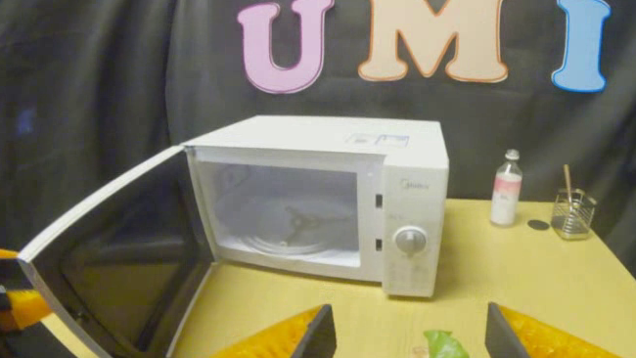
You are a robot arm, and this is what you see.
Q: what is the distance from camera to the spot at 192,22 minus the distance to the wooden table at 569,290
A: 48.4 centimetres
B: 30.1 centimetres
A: A
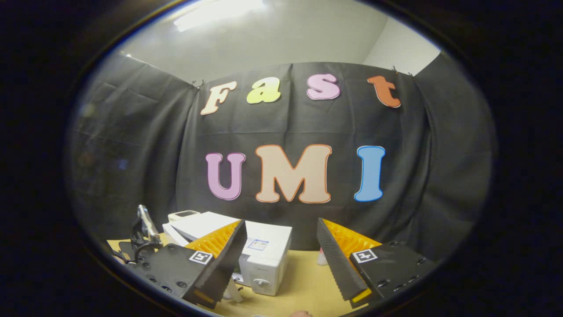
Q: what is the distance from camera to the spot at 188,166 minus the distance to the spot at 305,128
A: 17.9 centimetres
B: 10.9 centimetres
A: A
